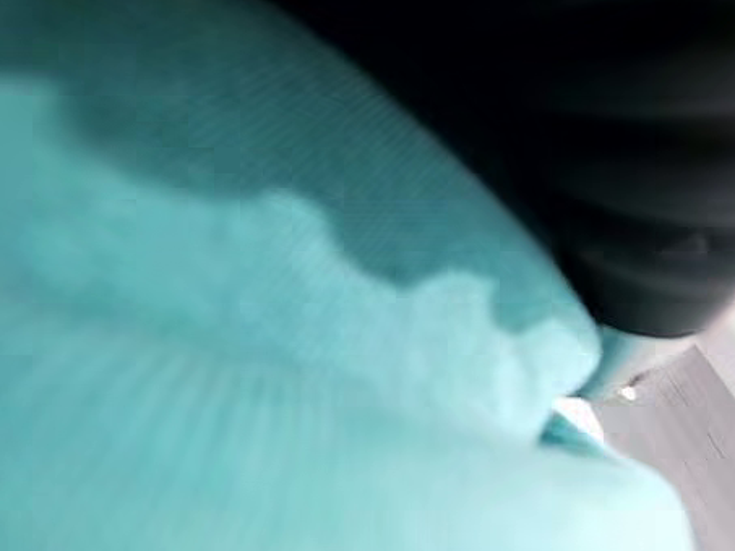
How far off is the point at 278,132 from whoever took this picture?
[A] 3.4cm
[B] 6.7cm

[B]

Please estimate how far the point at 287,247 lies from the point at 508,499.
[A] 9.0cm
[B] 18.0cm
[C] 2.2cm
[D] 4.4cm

[D]

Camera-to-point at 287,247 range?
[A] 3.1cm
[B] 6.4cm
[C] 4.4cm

[B]

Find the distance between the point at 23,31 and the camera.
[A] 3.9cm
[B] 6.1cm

[B]

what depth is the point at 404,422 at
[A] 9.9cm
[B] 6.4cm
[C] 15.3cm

[B]

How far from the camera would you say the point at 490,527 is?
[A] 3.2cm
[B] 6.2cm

[B]

